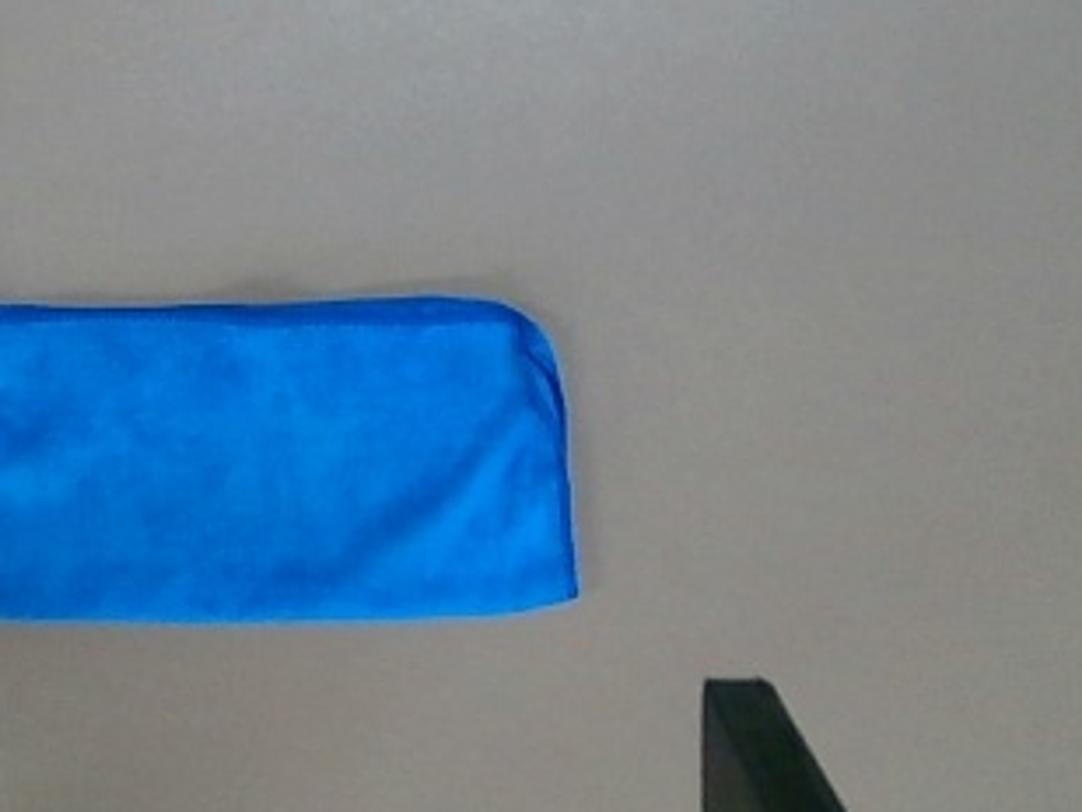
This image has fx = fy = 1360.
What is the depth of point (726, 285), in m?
0.64
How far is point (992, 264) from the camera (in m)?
0.65
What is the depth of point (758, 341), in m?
0.65
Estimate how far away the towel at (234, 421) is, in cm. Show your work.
Physical size ≈ 15.3 cm
Endpoints: (229, 623), (237, 305)
Size in the image = √((237 − 229)² + (623 − 305)²) = 318 px
Depth = focal length × physical size / size in the image = 1360 × 15.3 / 318 = 65.4 cm
